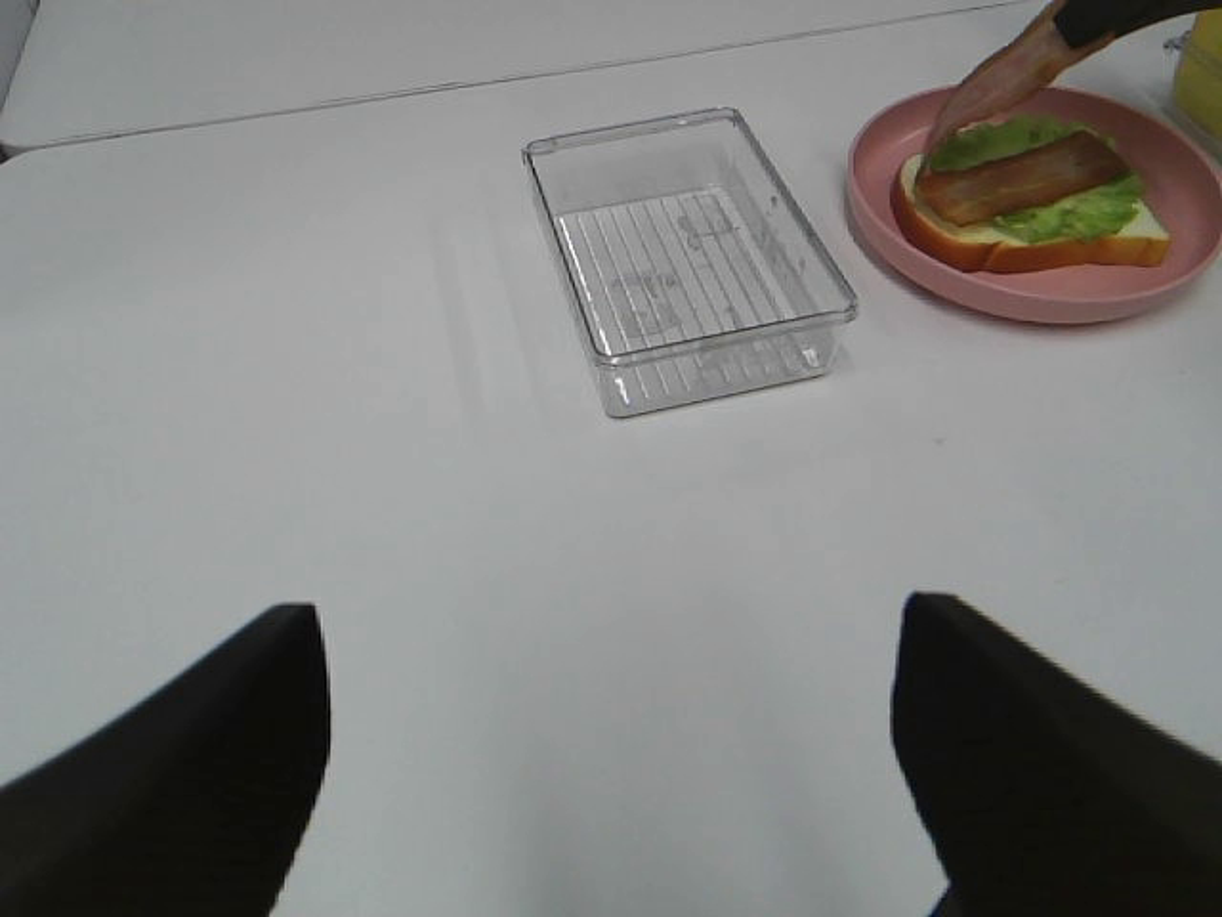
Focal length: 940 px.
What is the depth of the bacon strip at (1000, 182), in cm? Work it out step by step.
Actual size: about 12.0 cm
Opposite edges: (924, 202), (1115, 154)
Size in the image = sqrt((1115 - 924)^2 + (202 - 154)^2) = 197 px
Depth = focal length * actual size / size in the image = 940 * 12.0 / 197 = 57.3 cm
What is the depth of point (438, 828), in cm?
34.6
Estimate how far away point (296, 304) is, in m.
0.540
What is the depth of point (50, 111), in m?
0.682
